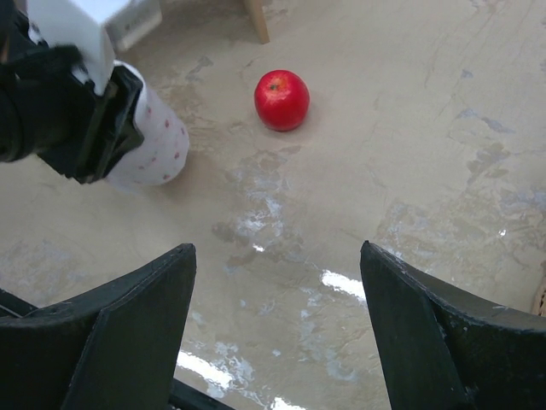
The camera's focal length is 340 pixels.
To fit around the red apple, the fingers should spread 8 centimeters.
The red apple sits 44 centimeters from the camera.
